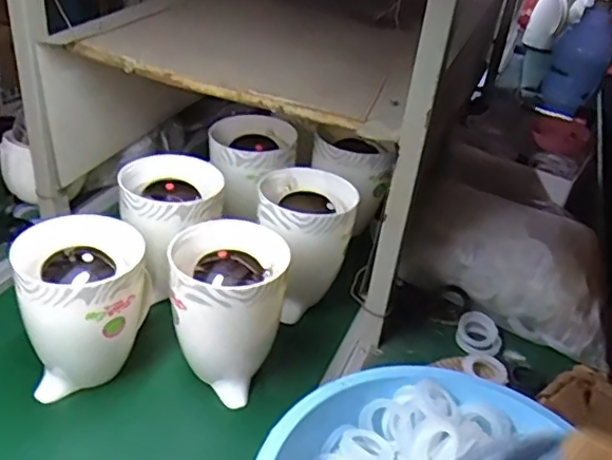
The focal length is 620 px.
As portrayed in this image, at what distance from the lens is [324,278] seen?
37.09 inches

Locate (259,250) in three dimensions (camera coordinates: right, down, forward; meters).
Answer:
(-0.061, 0.027, 0.805)

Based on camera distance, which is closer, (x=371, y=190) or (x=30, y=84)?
(x=30, y=84)

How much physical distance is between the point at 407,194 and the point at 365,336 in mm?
258

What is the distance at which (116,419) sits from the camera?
80.1cm

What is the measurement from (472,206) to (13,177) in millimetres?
797

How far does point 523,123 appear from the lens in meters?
1.373

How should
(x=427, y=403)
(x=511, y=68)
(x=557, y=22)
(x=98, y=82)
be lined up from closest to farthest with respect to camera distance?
1. (x=427, y=403)
2. (x=98, y=82)
3. (x=511, y=68)
4. (x=557, y=22)

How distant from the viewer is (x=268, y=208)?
881mm

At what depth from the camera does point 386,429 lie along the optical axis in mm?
672

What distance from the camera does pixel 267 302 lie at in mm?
736

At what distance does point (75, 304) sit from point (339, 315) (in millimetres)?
446

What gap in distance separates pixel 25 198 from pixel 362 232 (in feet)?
1.993

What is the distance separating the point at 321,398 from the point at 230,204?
18.72 inches

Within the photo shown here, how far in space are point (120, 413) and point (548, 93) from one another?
1215 millimetres

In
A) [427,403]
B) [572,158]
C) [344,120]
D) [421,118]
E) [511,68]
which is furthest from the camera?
[511,68]

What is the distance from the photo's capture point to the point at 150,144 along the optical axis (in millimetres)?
1249

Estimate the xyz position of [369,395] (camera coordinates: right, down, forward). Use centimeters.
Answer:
(6.9, 17.9, 66.9)

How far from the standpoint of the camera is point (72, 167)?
1074 mm

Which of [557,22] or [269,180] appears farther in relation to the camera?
[557,22]

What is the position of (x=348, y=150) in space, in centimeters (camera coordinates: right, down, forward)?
(7.4, -13.8, 107.4)

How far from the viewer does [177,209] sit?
85.6 centimetres

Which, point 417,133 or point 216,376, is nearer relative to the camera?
point 417,133
